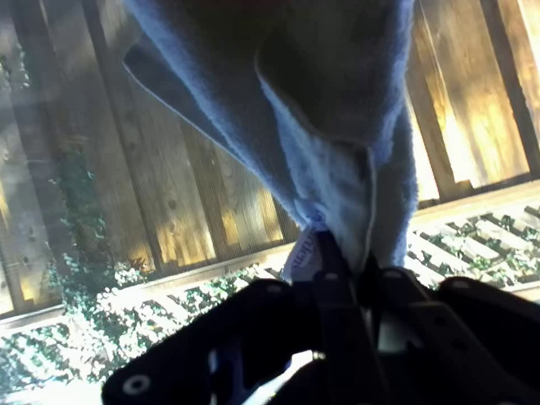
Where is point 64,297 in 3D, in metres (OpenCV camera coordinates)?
(-0.891, 0.412, 1.784)

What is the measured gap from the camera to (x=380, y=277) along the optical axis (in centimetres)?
12.7

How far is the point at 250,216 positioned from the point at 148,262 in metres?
0.48

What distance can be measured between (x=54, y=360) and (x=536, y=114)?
2124 millimetres

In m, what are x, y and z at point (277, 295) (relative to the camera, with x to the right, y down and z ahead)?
(0.002, 0.026, 0.118)

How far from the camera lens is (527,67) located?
1.34 m

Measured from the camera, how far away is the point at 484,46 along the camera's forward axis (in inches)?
53.96

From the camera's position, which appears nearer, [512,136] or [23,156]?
[512,136]

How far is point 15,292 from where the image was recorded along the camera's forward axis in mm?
1834

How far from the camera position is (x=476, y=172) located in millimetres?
1402

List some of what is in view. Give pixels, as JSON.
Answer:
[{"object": "towel", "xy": [337, 100]}]

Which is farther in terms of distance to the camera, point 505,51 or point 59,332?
point 59,332

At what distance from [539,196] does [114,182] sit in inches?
61.31

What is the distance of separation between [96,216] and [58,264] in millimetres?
283

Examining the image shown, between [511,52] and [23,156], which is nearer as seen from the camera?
[511,52]

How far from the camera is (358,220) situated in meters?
0.14

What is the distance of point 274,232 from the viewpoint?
5.165ft

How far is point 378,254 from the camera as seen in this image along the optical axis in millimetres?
147
